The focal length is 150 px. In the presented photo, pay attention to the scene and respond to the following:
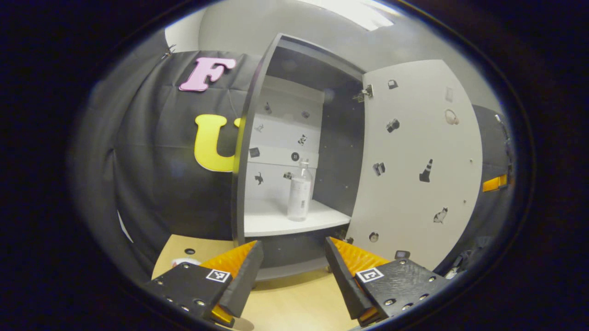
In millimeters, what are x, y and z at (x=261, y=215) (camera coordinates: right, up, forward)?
(-101, -169, 427)

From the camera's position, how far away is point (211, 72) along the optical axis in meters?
0.59

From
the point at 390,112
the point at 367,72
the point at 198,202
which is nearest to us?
the point at 390,112

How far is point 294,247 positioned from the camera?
1.788 ft

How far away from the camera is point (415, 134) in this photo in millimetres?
276

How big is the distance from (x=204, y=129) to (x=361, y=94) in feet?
2.37

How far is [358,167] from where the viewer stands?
46.5 cm

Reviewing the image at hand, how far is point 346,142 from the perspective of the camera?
0.53 metres

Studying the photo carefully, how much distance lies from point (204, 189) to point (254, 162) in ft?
1.09

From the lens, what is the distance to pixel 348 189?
19.66 inches

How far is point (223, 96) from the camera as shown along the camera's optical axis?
65.0 cm

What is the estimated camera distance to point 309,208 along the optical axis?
548mm

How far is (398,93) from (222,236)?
1.09 m

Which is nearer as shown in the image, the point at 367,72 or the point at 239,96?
the point at 367,72

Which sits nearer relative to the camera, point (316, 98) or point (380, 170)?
point (380, 170)

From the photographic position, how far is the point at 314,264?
43.4cm

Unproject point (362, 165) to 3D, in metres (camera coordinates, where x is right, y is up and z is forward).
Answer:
(0.225, 0.007, 0.446)

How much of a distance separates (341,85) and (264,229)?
673 millimetres

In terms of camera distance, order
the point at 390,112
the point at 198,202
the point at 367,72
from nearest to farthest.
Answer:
the point at 390,112 → the point at 367,72 → the point at 198,202

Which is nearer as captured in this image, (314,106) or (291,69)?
(291,69)

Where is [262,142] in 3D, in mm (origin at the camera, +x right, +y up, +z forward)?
(-126, 117, 579)

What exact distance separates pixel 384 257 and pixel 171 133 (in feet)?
3.45

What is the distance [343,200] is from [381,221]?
0.19 m
